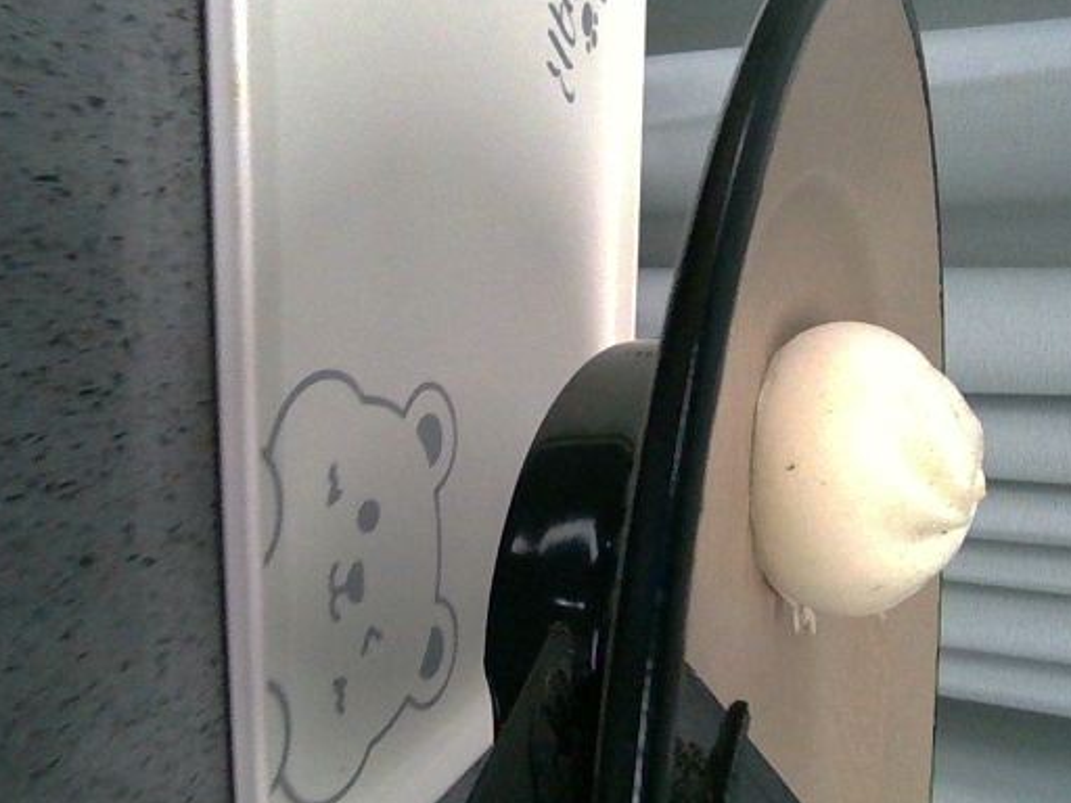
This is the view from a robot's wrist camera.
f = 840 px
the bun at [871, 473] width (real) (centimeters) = 3.9
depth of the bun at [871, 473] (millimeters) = 139
